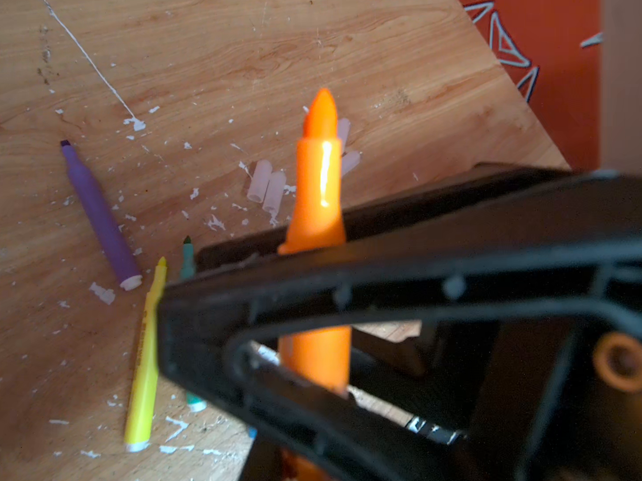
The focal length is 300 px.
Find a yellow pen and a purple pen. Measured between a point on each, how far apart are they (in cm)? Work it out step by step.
Yellow pen: at (145, 383), depth ≈ 20.7 cm
Purple pen: at (83, 180), depth ≈ 23.0 cm
Difference across the image ≈ 14.9 cm
Depth difference = 23.0 - 20.7 = 2.3 cm
Total distance = √(difference across the image² + depth difference²) = √(14.9² + 2.3²) = 15.1 cm
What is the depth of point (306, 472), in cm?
6.8
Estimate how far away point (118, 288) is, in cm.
22.7
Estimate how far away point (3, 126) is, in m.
0.231
